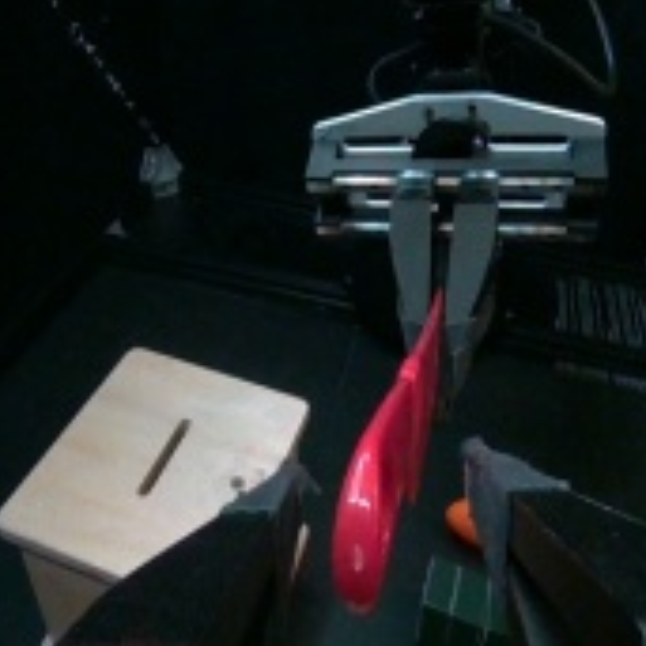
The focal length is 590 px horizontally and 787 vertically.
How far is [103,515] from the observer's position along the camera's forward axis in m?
0.379

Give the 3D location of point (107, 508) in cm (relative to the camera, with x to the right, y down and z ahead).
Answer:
(-13.9, 9.0, 38.4)

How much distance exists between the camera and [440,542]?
0.535 meters

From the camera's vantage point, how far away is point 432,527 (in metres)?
0.548

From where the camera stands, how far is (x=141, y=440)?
42.6 cm

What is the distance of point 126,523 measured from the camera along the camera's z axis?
1.233ft

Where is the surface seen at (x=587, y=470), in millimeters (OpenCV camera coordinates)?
(280, 117, 604)

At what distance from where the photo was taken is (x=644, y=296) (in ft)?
2.884

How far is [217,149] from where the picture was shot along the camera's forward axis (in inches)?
39.49

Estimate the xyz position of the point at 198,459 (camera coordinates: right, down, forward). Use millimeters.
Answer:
(-87, 72, 415)

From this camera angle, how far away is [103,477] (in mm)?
402

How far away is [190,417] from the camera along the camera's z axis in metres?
0.444

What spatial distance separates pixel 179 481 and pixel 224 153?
668 millimetres
